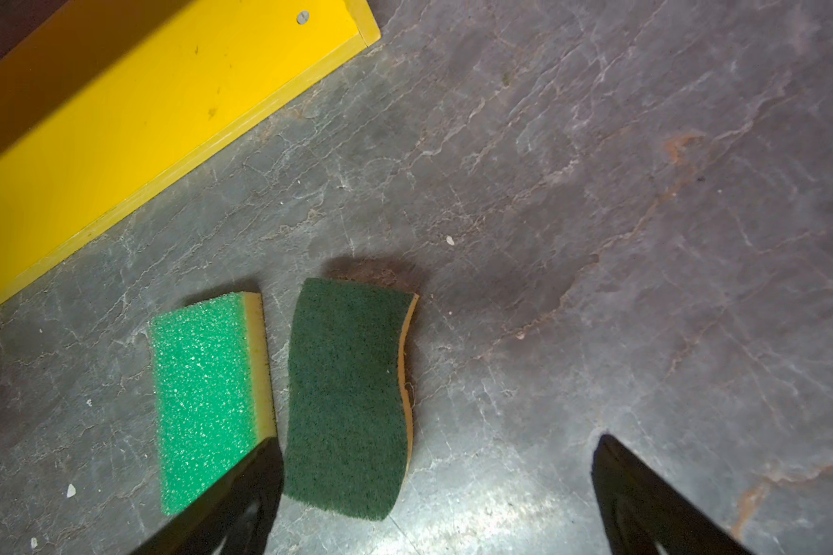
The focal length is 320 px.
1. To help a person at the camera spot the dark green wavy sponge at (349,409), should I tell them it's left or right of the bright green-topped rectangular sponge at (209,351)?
Right
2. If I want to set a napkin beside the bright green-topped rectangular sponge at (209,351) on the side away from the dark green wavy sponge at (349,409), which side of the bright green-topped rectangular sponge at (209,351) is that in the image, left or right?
Left
